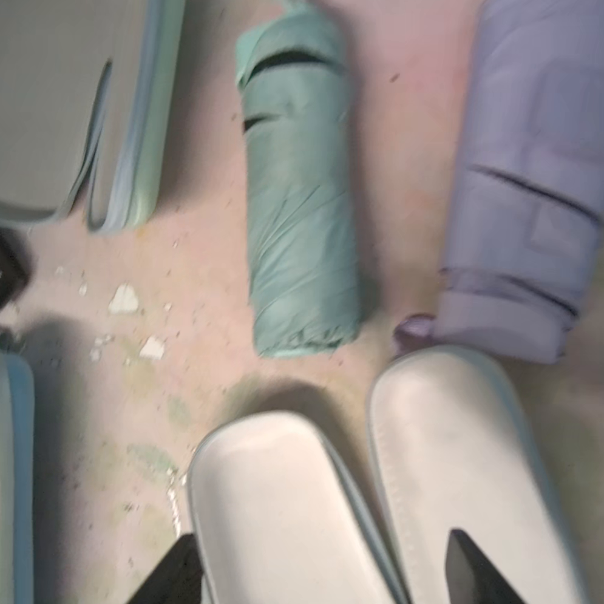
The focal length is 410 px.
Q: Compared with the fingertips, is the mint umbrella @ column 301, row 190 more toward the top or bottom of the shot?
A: Top
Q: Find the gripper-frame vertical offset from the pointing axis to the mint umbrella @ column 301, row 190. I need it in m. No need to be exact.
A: up 0.05
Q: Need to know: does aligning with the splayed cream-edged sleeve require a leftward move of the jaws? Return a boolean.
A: False
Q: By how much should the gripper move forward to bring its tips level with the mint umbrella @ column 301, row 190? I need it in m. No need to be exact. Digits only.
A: 0.14
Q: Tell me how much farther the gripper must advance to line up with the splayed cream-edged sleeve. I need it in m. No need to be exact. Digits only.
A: 0.09
